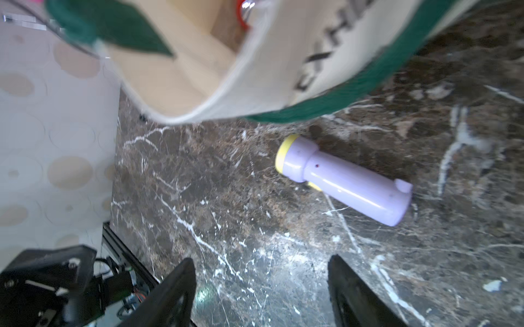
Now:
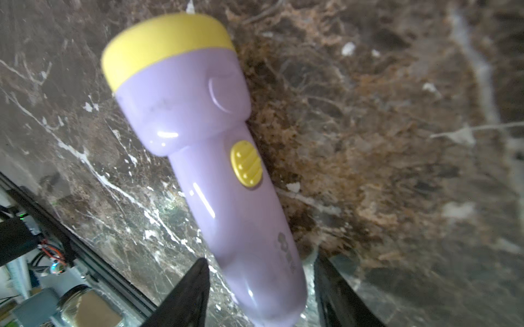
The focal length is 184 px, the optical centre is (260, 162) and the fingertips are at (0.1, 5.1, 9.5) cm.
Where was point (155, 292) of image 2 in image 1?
[210, 325]
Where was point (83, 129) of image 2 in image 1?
[196, 212]
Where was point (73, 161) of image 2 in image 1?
[182, 229]
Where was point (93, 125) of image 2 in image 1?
[202, 210]
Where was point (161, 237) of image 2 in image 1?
[224, 273]
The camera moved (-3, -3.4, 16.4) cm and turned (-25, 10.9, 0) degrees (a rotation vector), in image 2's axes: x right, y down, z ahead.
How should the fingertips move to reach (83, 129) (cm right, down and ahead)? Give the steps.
Same point in image 1: (196, 212)
Lens distortion: small
With the camera's turn undone = (196, 212) rotated by (25, -10.9, 0) degrees = (155, 131)
Disparity in x = 155 - 83 = 72 px
Pixels from centre = 155 - 260 = -105 px
Depth = (focal length * move right - pixels from centre * move ahead) / disparity = (184 * (-3) - (-105) * 16.4) / 72 = (-552 - (-1722)) / 72 = 1170 / 72 = 16.2 cm
Right of the camera: about -15.7 cm
Down from the camera: about -2.7 cm
Offset = (right, down, depth) - fingertips = (-15.7, -2.7, 16.2) - (0.1, 5.1, 9.5) = (-15.8, -7.8, 6.7) cm
Is that point where the fingertips would close? no
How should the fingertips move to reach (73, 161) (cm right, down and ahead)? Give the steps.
Same point in image 1: (182, 229)
Lens distortion: small
With the camera's turn undone = (182, 229) rotated by (25, -10.9, 0) degrees = (143, 148)
Disparity in x = 143 - 73 = 70 px
Pixels from centre = 143 - 260 = -117 px
Depth = (focal length * move right - pixels from centre * move ahead) / disparity = (184 * (-3) - (-117) * 16.4) / 70 = (-552 - (-1918.8)) / 70 = 1366.8 / 70 = 19.5 cm
Right of the camera: about -20.0 cm
Down from the camera: about -0.1 cm
Offset = (right, down, depth) - fingertips = (-20.0, -0.1, 19.5) - (0.1, 5.1, 9.5) = (-20.1, -5.2, 10.0) cm
Is that point where the fingertips would close? no
